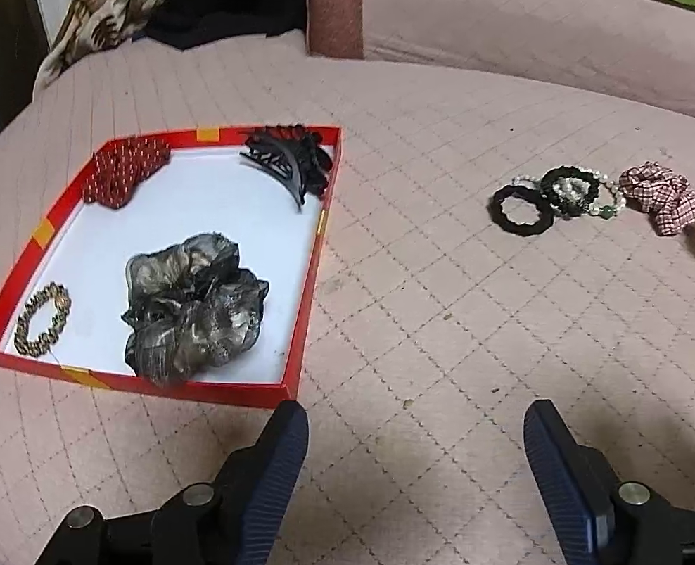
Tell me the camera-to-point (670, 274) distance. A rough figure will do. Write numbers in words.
Two hundred eighty-nine millimetres
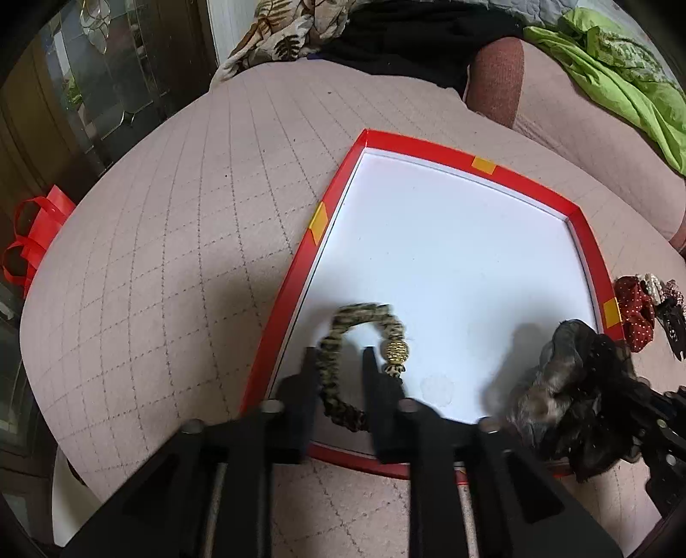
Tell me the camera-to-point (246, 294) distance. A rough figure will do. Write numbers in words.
One hundred sixty-three millimetres
